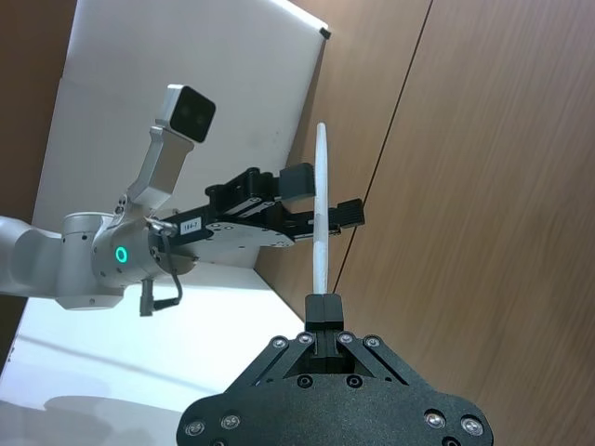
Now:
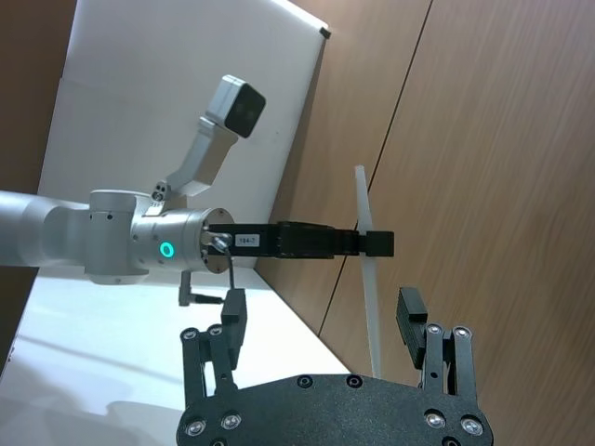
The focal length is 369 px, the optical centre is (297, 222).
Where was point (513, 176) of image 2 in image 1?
[513, 175]
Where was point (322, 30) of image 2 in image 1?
[322, 30]
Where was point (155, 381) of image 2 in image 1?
[154, 381]
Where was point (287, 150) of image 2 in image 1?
[287, 150]
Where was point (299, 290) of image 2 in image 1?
[299, 290]
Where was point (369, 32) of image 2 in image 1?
[369, 32]
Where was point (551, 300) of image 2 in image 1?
[552, 300]
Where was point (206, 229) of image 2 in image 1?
moved
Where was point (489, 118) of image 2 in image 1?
[489, 118]
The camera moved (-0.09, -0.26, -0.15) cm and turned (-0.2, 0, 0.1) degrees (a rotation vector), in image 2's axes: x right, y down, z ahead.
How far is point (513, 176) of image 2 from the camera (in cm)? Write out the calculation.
Same point in image 1: (513, 175)
Lens distortion: small
With the camera's turn undone = (513, 175) rotated by (0.2, 0, -0.1) degrees = (513, 173)
Disparity in y = 173 - 176 = -3 px, too small to triangulate
Depth ≈ 48.2 cm
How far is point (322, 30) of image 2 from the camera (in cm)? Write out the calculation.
Same point in image 1: (322, 30)
Lens distortion: small
With the camera's turn undone = (322, 30) rotated by (0.2, 0, -0.1) degrees = (322, 28)
Disparity in y = 28 - 30 = -2 px, too small to triangulate
Depth ≈ 98.2 cm
